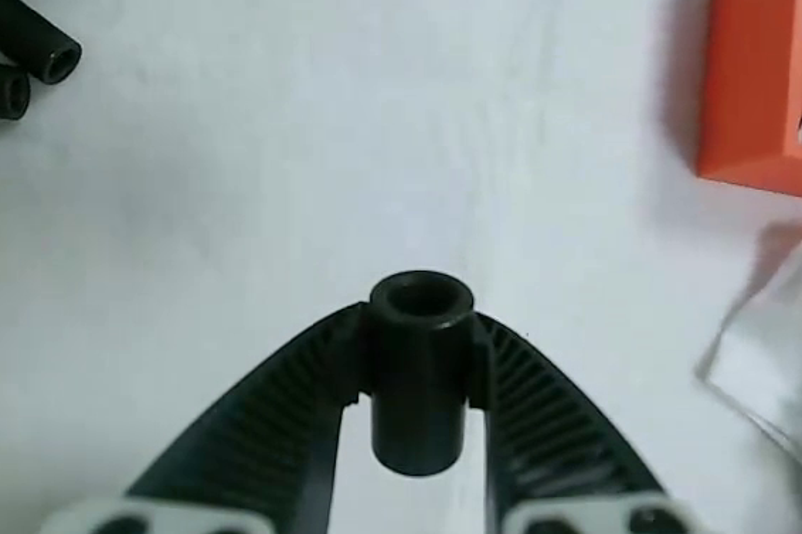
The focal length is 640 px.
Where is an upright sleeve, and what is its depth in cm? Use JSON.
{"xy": [421, 378], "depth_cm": 12.1}
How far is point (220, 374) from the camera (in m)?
0.22
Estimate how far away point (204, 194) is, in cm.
22.7
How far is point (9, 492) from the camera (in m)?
0.21
